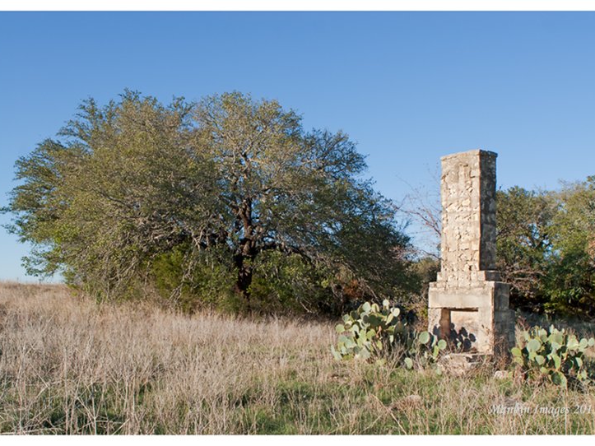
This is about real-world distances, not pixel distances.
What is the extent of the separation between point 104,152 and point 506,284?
11551 millimetres

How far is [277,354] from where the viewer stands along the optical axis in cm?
954

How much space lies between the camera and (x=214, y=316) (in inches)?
553

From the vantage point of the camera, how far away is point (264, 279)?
51.6ft

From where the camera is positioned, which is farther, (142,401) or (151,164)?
(151,164)

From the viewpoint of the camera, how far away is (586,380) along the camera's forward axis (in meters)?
8.18

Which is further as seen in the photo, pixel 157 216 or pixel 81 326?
pixel 157 216

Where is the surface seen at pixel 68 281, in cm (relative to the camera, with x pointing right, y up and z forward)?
(-761, -193, 1819)

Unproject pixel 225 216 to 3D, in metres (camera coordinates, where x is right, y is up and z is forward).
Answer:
(-1.96, 0.19, 14.92)

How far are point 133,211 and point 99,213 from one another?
0.92 metres

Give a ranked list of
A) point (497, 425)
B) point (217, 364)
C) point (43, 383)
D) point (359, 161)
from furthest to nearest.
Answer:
point (359, 161), point (217, 364), point (43, 383), point (497, 425)

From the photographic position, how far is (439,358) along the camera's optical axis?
9.15 metres

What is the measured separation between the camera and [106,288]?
50.0ft

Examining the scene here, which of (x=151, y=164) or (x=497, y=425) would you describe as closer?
(x=497, y=425)

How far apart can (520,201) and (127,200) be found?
1461 centimetres

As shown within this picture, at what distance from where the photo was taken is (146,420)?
5.72 metres

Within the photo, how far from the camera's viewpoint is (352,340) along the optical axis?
31.0 feet

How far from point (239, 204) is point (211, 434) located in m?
10.7

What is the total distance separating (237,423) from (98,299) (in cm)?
1101

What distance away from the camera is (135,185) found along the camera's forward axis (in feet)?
47.6

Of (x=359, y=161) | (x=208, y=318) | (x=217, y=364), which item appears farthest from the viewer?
(x=359, y=161)

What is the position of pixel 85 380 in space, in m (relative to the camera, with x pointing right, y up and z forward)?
(-2.60, -1.94, 6.72)

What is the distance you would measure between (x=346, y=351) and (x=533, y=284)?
12832 millimetres
